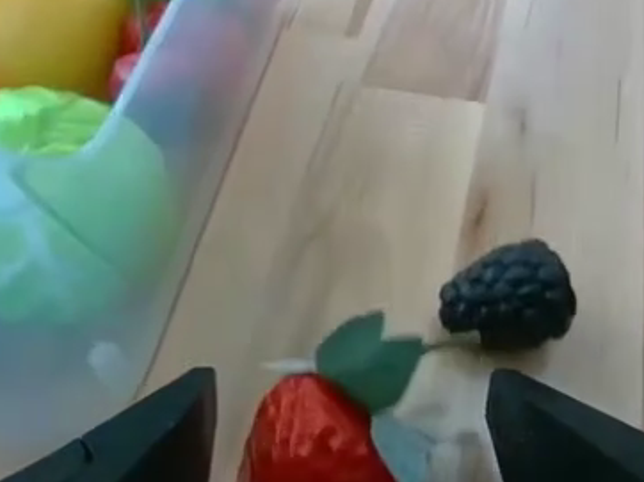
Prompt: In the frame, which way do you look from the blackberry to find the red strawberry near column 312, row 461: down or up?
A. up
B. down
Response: B

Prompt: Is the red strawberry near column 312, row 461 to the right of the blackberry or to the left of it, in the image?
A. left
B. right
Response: A

